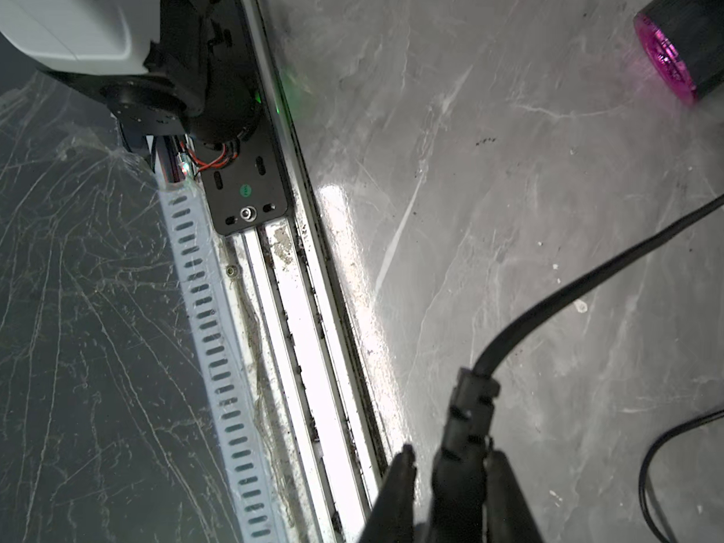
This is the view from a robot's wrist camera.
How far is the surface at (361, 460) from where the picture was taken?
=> The camera's distance to the surface at (361, 460) comes out to 35.3cm.
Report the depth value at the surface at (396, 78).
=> The distance between the lens and the surface at (396, 78) is 33.6cm.
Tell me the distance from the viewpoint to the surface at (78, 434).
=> From where the picture was taken, the surface at (78, 434) is about 43.0cm away.
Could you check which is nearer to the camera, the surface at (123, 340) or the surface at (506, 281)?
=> Weighing the surface at (123, 340) against the surface at (506, 281) for camera distance, the nearer is the surface at (506, 281).
